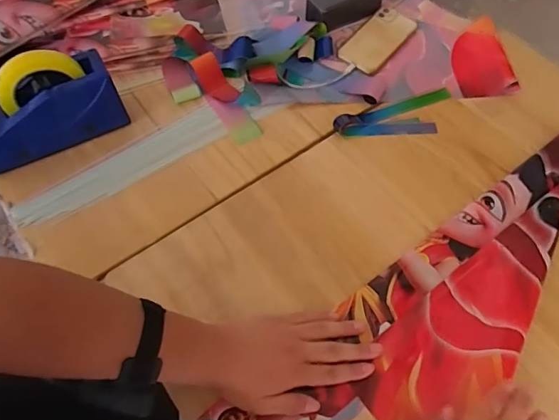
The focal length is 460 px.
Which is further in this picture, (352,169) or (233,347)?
(352,169)

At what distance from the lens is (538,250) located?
57.0 cm

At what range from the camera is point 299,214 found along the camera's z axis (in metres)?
0.61

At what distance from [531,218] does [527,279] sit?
0.09 meters

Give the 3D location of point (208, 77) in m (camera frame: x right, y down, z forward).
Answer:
(-0.109, -0.204, 0.708)

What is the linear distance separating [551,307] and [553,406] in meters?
0.11

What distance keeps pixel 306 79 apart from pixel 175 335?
468mm

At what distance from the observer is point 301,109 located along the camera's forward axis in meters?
0.70

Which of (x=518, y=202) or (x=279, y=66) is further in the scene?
(x=279, y=66)

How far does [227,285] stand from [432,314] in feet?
0.81

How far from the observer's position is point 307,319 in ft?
1.73

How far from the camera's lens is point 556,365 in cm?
51.7

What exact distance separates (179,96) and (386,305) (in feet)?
1.41

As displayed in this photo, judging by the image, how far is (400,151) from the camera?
662 millimetres

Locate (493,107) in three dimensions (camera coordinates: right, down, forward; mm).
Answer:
(328, -157, 705)

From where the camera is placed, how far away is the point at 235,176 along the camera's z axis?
640 millimetres

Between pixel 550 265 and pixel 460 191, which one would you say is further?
pixel 460 191

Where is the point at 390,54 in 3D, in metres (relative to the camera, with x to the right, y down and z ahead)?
(0.181, -0.253, 0.751)

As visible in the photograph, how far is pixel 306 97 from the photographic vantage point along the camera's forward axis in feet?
2.33

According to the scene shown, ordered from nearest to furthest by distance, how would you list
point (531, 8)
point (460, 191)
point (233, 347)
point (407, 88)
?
point (233, 347), point (460, 191), point (407, 88), point (531, 8)

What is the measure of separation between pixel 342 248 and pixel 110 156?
0.35 m

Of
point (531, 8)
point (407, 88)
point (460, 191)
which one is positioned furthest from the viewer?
point (531, 8)

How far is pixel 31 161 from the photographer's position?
0.64 metres
